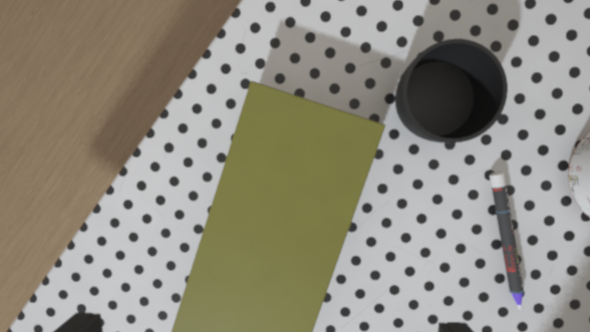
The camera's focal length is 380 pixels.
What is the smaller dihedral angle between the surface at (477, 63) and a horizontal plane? approx. 86 degrees
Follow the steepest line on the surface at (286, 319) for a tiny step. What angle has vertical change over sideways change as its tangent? approx. 0 degrees
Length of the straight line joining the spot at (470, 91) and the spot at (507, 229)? approx. 0.10 metres
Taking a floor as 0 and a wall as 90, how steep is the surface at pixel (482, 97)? approx. 82 degrees
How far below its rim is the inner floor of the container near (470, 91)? approx. 0.03 metres
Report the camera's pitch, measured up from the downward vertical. approx. 3 degrees
